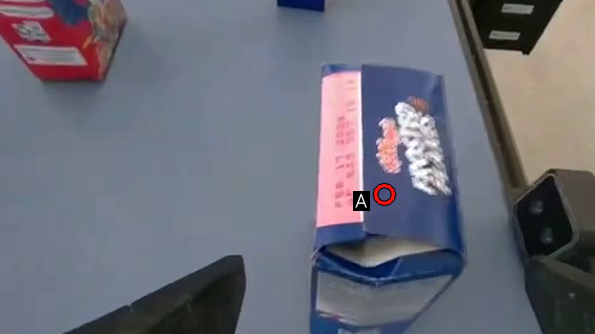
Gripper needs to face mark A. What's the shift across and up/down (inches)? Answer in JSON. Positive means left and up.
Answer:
{"left_in": 0.1, "up_in": 0.9}
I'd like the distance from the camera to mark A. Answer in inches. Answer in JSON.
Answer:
{"result_in": 4.1}
